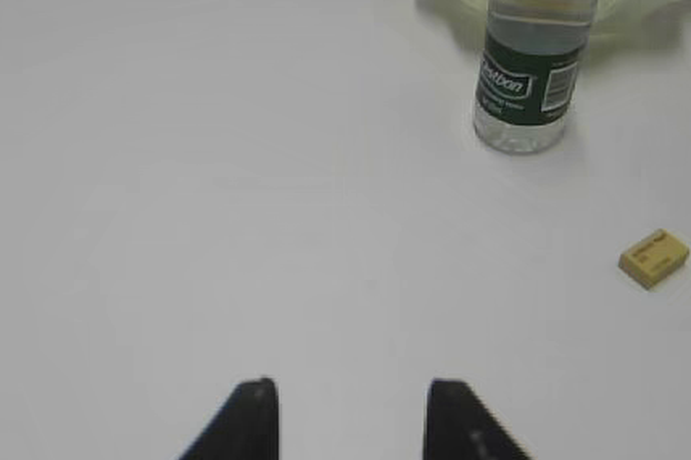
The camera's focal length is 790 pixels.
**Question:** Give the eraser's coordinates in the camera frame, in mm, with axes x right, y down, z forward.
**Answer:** 178, 15, 433

